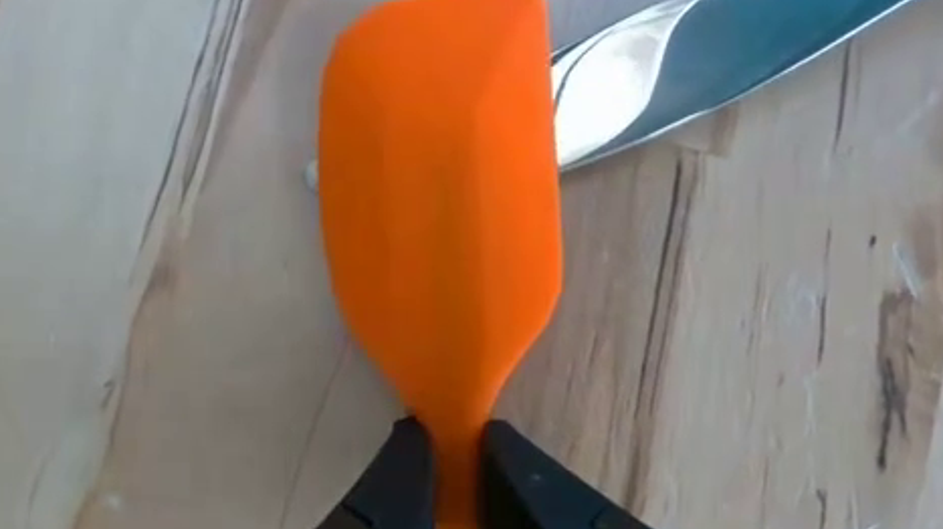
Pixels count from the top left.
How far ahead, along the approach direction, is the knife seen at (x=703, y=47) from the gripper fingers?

Looks like 0.3 in.

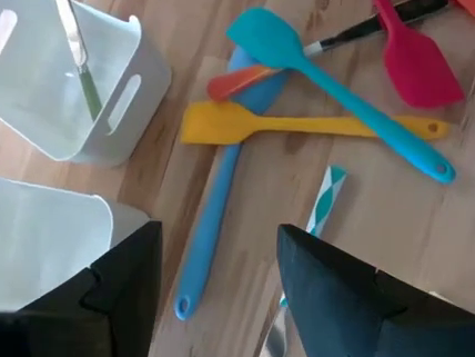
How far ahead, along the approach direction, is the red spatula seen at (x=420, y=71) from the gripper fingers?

Looks like 7.0 in.

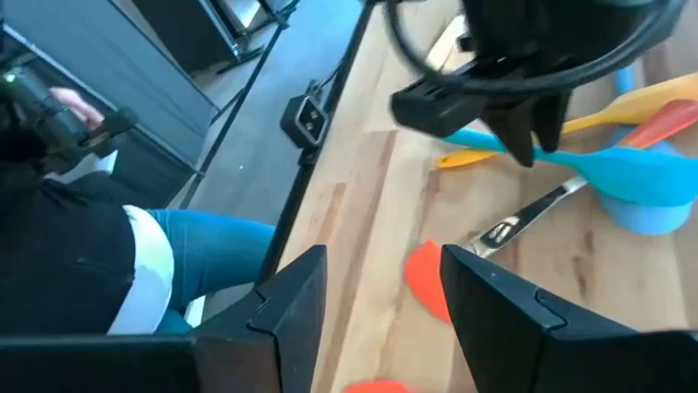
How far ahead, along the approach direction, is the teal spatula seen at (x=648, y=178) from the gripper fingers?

Looks like 4.9 in.

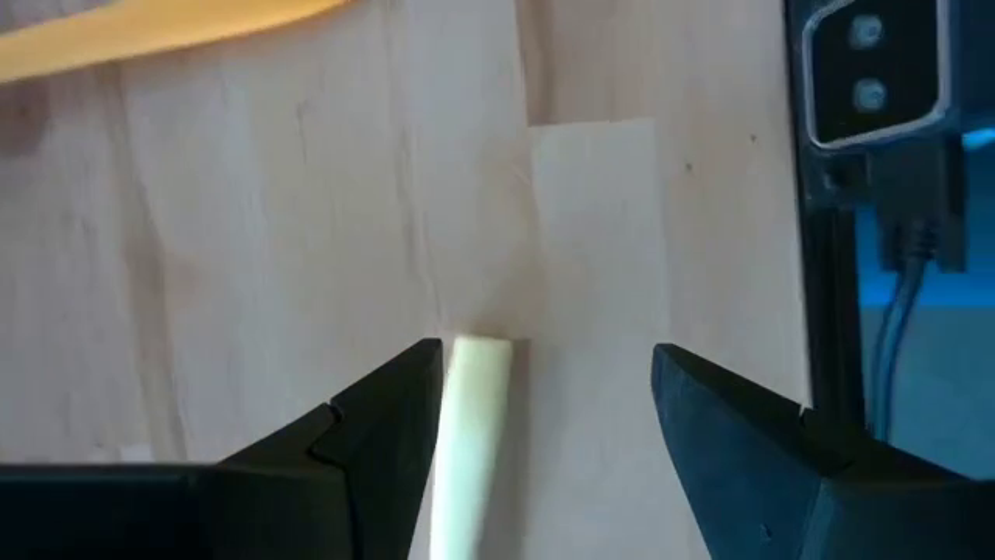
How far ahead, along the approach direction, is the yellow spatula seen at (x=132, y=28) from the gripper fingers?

Looks like 2.5 in.

